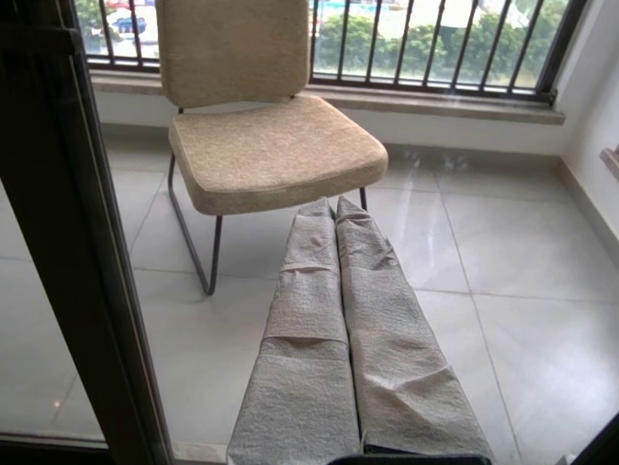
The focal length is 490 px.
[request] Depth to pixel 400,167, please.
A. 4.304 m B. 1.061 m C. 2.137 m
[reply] C
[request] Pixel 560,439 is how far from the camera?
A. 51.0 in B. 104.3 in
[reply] A
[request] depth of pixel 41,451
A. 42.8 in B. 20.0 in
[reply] A
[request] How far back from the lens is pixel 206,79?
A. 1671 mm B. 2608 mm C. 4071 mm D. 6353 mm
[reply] A
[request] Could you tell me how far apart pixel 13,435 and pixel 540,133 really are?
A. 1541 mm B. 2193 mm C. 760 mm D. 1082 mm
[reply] B
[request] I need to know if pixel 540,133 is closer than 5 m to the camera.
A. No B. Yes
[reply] B
